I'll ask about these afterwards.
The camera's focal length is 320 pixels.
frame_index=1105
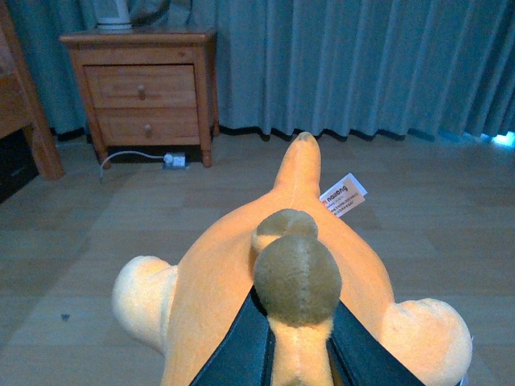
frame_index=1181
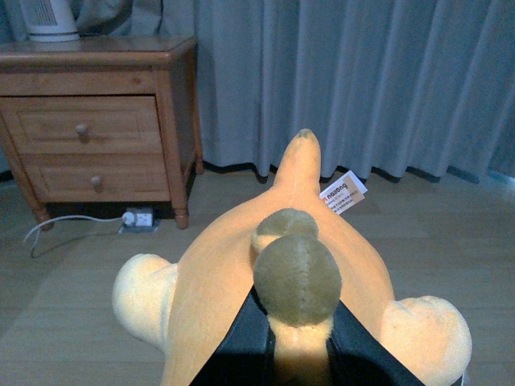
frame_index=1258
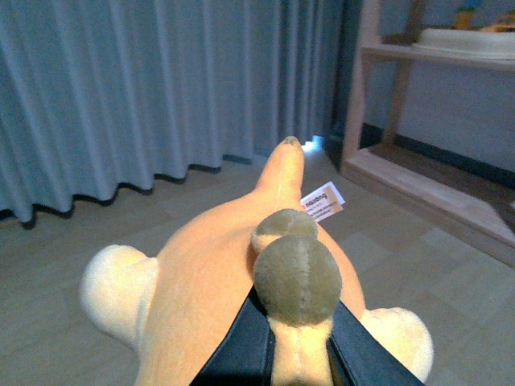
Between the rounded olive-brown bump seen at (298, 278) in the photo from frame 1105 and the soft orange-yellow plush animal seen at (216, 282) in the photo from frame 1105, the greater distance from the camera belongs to the soft orange-yellow plush animal.
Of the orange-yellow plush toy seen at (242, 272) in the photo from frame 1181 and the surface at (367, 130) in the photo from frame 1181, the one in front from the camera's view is the orange-yellow plush toy seen at (242, 272) in the photo from frame 1181.
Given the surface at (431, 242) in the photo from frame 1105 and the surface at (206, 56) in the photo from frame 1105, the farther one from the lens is the surface at (206, 56) in the photo from frame 1105.
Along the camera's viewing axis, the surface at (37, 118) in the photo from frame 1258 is 862 millimetres out.
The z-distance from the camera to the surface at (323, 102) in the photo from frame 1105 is 1552 millimetres.
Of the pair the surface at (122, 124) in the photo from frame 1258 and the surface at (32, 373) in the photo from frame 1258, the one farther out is the surface at (122, 124) in the photo from frame 1258.
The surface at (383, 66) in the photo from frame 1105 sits 1436 millimetres from the camera.
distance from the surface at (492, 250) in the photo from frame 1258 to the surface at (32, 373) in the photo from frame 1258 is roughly 1140 millimetres
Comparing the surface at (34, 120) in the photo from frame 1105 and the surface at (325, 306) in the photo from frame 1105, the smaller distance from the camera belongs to the surface at (325, 306) in the photo from frame 1105.
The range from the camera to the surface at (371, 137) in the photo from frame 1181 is 1151 millimetres.
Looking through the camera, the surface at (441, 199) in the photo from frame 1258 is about 1025 millimetres away.
